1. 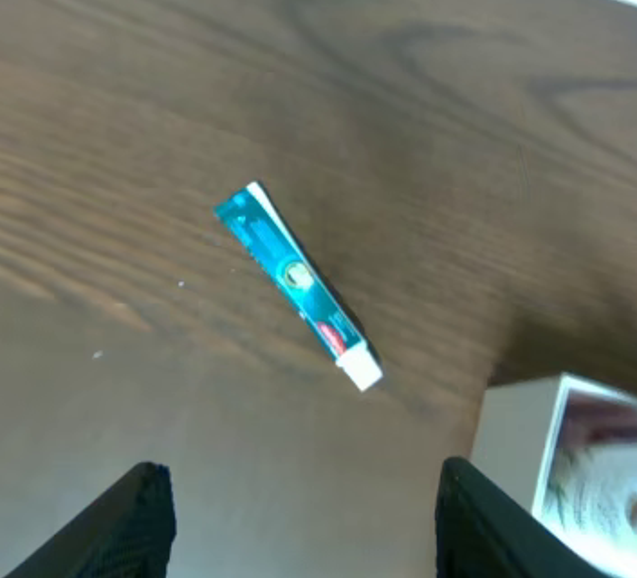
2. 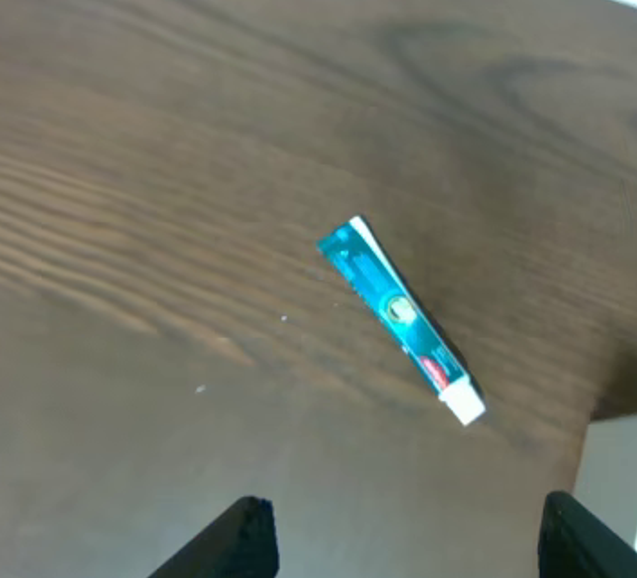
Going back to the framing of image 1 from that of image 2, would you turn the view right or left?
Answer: right
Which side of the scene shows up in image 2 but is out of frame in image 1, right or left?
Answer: left
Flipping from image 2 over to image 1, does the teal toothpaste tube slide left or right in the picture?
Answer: left
